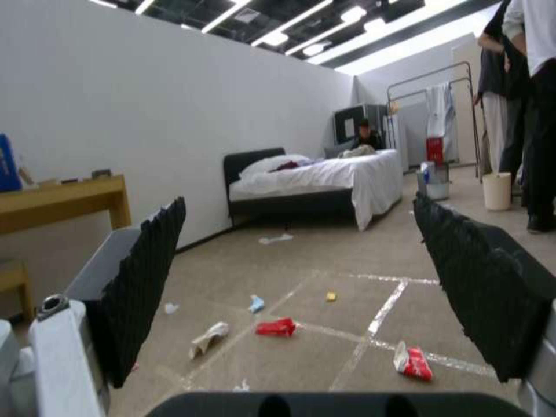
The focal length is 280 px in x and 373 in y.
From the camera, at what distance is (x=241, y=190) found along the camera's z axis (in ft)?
12.578

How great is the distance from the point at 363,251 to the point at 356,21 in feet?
25.822

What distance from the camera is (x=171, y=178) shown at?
132.57 inches

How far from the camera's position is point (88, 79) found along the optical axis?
2772mm

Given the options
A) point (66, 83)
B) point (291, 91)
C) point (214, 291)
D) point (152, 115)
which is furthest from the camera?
point (291, 91)

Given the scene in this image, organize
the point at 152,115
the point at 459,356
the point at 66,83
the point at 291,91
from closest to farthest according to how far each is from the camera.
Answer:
1. the point at 459,356
2. the point at 66,83
3. the point at 152,115
4. the point at 291,91

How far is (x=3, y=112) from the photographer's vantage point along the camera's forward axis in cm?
229.4

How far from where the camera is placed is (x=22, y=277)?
211.6 centimetres

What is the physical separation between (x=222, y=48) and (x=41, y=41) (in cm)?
216.2

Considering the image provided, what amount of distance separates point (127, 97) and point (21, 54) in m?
0.857

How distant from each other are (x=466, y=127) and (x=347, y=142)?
2091 millimetres

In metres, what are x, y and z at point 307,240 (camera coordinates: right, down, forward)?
(0.294, 0.253, 2.893)

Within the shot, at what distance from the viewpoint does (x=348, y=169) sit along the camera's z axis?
9.305 ft

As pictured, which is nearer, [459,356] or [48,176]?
[459,356]

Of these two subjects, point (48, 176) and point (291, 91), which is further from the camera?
point (291, 91)

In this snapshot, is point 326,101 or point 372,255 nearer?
point 372,255

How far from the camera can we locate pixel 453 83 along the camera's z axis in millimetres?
4708

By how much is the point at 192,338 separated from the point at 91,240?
70.93 inches

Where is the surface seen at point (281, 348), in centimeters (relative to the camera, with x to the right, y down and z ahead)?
(1.4, 48.7, 128.9)

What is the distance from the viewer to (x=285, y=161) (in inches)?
156.42

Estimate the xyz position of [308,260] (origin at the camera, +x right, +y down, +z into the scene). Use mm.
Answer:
(248, 330, 2303)

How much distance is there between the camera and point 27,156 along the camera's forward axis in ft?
7.821

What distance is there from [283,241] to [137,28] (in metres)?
2.454
